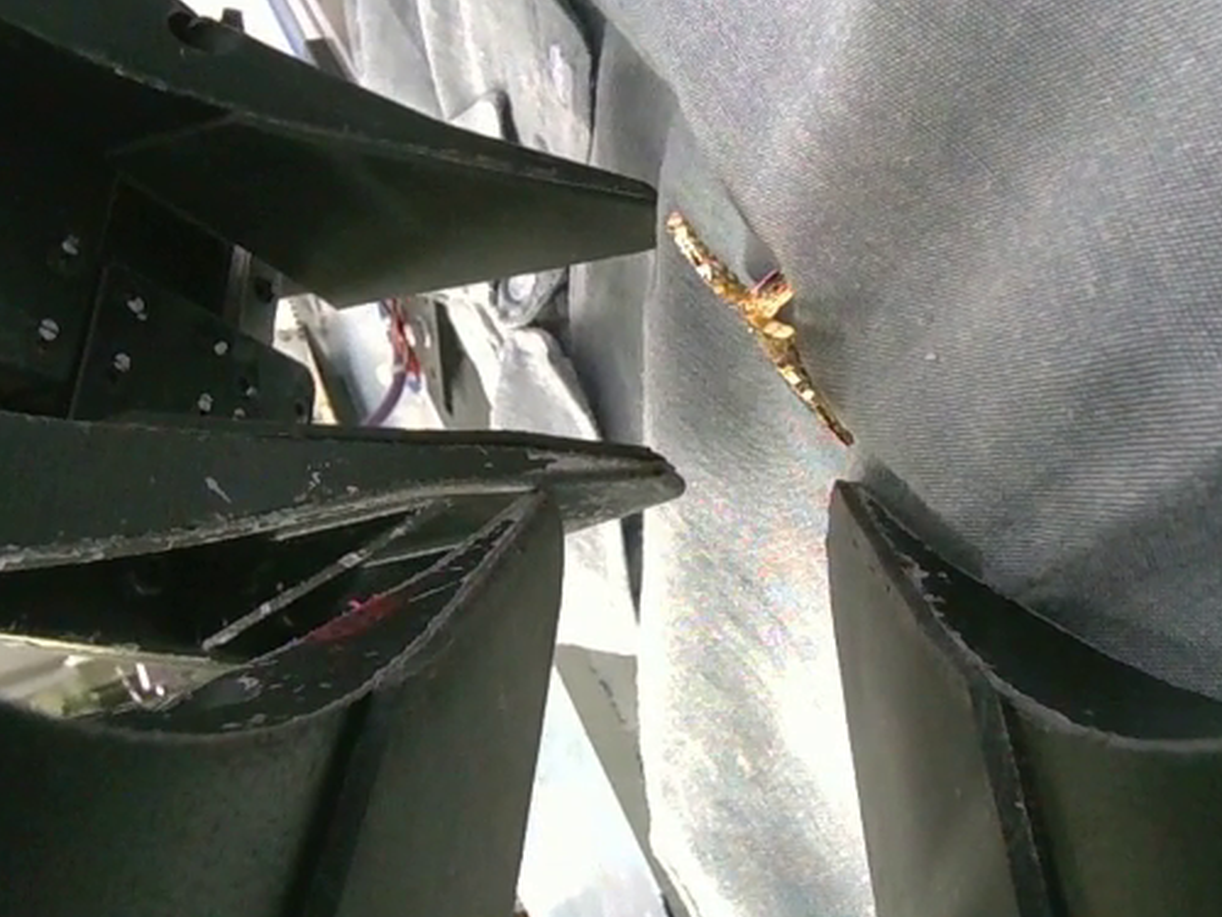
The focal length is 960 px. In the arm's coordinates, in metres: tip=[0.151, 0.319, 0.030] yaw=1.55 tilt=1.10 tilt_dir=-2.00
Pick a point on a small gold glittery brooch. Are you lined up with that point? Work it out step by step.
Small gold glittery brooch: pixel (758, 301)
Spot straight below the gripper: (790, 468)
Offset right in the picture ≈ -0.003 m
Offset up in the picture ≈ 0.030 m
Picture right, in the arm's axes = (cos(yaw), sin(yaw)) = (cos(1.55), sin(1.55)) = (0.021, 1.000)
Picture up, in the arm's axes = (-sin(yaw), cos(yaw)) = (-1.000, 0.021)
Move = offset right · picture right + offset up · picture up = -0.003 · (0.021, 1.000) + 0.030 · (-1.000, 0.021) = (-0.030, -0.002) m
Goal = tip + move = (0.151, 0.319) + (-0.030, -0.002) = (0.121, 0.317) m
Length of the move = √((-0.030)² + (-0.002)²) = 0.030 m
Lined up (within 0.02 m)? 0.030 ≥ 0.02, so no
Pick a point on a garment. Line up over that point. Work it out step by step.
Garment: pixel (1091, 81)
Spot straight below the gripper: (790, 468)
Offset right in the picture ≈ 0.046 m
Offset up in the picture ≈ 0.072 m
Picture right, in the arm's axes = (cos(yaw), sin(yaw)) = (cos(1.55), sin(1.55)) = (0.021, 1.000)
Picture up, in the arm's axes = (-sin(yaw), cos(yaw)) = (-1.000, 0.021)
Move = offset right · picture right + offset up · picture up = 0.046 · (0.021, 1.000) + 0.072 · (-1.000, 0.021) = (-0.071, 0.048) m
Goal = tip + move = (0.151, 0.319) + (-0.071, 0.048) = (0.080, 0.367) m
Length of the move = √((-0.071)² + 0.048²) = 0.086 m
Lined up to begin with (within 0.02 m)? 0.086 ≥ 0.02, so no
